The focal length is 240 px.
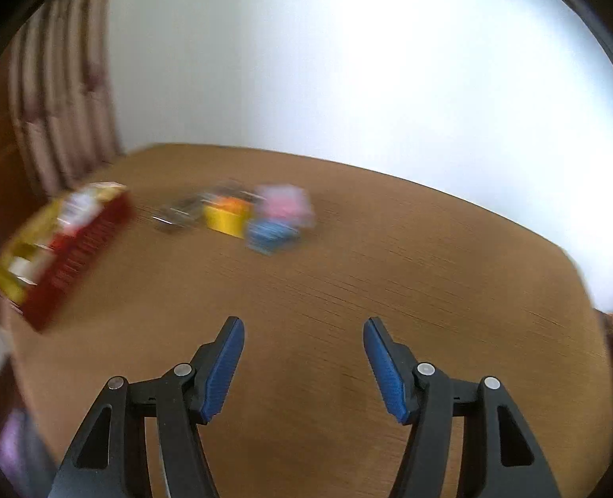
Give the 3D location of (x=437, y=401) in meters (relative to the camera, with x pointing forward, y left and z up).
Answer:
(0.055, -0.040, -0.046)

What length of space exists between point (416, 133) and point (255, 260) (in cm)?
42.7

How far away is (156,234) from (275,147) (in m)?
0.387

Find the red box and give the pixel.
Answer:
[79,247]

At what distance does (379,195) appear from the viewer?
1.499 ft

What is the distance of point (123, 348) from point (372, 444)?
0.254m

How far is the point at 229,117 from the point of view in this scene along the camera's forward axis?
0.540 metres

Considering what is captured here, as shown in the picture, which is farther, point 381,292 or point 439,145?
point 439,145

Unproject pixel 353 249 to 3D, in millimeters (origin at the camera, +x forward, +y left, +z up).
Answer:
(336, -66, 0)

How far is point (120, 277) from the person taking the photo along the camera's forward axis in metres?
0.236

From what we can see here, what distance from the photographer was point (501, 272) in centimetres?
34.6

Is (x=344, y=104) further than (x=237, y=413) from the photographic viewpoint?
Yes

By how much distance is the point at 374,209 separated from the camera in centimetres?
41.9

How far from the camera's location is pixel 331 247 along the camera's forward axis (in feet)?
1.089

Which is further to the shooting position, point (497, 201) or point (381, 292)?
point (497, 201)

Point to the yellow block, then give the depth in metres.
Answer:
[226,218], 0.304 metres

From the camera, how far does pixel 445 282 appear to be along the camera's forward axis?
31.4 cm

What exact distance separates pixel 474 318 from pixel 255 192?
1.311 feet

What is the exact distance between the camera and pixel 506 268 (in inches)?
14.01
